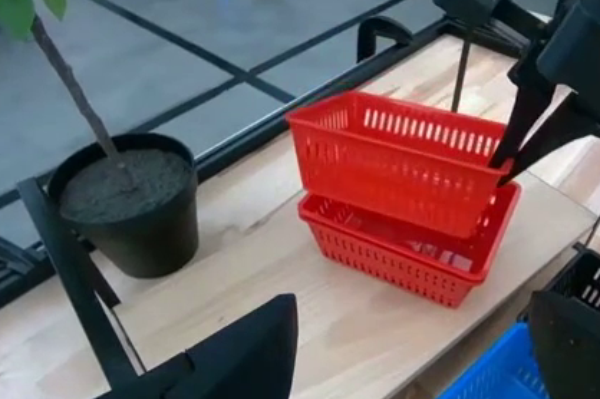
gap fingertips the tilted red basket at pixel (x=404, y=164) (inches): 8.7
